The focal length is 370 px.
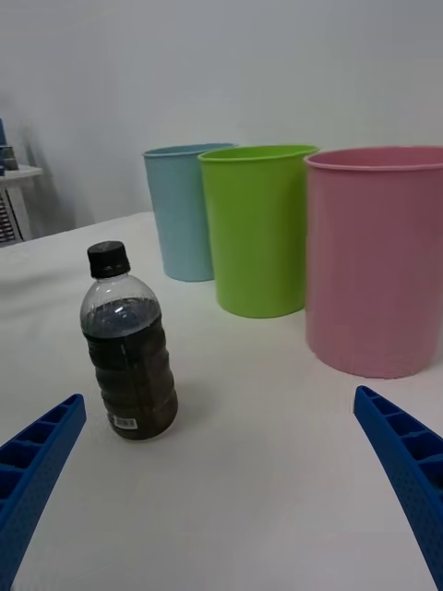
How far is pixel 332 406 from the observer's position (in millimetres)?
361

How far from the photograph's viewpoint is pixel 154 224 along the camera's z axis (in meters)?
1.03

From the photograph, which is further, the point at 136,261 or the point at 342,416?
the point at 136,261

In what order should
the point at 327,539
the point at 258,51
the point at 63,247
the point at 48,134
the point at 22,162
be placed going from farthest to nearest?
the point at 22,162 > the point at 48,134 > the point at 63,247 > the point at 258,51 > the point at 327,539

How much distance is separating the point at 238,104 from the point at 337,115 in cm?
24.2

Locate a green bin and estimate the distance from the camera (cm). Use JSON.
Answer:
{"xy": [260, 229], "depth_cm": 46.4}

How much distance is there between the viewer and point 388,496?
0.897 feet

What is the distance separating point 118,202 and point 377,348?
120.8 cm

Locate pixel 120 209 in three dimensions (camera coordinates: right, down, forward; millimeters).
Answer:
(-372, -341, 1387)

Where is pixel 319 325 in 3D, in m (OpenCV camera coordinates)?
(0.115, 0.031, 0.410)

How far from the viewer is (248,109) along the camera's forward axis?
0.74 meters

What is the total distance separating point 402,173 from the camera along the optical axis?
292 mm

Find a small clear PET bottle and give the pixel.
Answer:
[128,357]

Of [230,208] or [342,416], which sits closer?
[342,416]

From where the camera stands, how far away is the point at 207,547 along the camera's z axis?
25.2 centimetres

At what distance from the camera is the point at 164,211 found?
2.009 ft

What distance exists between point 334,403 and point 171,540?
0.20 metres

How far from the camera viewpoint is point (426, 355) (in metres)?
0.39

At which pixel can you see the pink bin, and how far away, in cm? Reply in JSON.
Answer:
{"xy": [376, 261], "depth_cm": 33.4}

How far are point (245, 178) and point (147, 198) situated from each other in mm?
817

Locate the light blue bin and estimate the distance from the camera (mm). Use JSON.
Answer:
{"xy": [184, 211], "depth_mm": 596}
